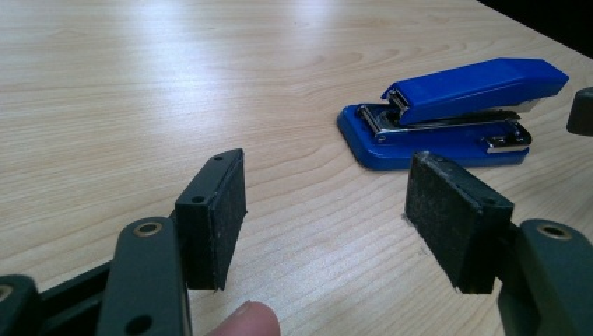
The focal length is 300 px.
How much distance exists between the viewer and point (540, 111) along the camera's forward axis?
0.902 ft

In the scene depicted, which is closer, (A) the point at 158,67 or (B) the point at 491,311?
(B) the point at 491,311

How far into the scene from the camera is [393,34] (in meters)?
0.33

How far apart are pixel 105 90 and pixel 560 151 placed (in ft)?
1.05

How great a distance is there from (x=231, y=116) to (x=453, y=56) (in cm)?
26.6

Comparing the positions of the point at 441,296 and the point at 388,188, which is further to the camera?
the point at 388,188

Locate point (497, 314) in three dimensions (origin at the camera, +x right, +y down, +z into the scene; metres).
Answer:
(0.086, 0.063, 0.129)

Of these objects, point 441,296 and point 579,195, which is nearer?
point 441,296

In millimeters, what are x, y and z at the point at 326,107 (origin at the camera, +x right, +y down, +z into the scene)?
(21, -42, 208)

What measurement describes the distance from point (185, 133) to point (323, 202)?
8.2 cm

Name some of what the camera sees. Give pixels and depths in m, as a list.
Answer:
- stapler (453, 111): 0.175 m

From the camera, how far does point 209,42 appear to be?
0.23 meters

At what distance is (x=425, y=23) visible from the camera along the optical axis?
0.38 meters

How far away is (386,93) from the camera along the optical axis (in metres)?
0.18

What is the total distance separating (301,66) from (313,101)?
46 mm

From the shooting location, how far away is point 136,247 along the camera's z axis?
0.201 ft

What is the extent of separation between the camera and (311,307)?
115 mm

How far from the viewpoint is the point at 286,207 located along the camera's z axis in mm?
144
